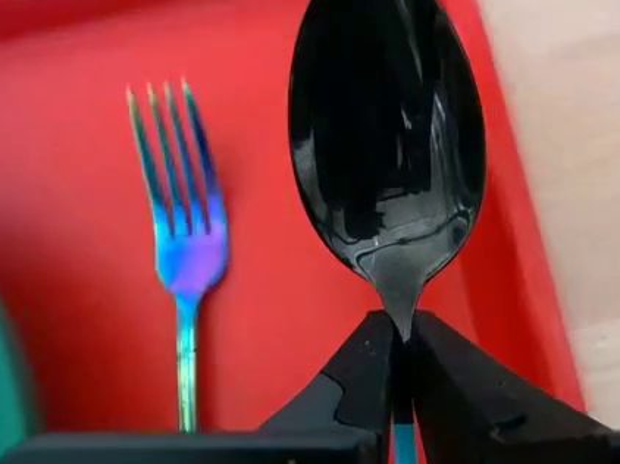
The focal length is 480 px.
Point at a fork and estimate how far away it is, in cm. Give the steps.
Position in the image: (191, 225)
Edges: (155, 261), (228, 250)
Size in pixels = √((228 - 155)² + (261 - 250)²) = 74 px
Physical size ≈ 2.6 cm
Depth = focal length × physical size / size in pixels = 480 × 2.6 / 74 = 16.9 cm
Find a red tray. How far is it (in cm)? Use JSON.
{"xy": [8, 149], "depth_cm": 18.3}
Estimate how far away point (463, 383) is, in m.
0.071
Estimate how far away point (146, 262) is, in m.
0.166
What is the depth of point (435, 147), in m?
0.106
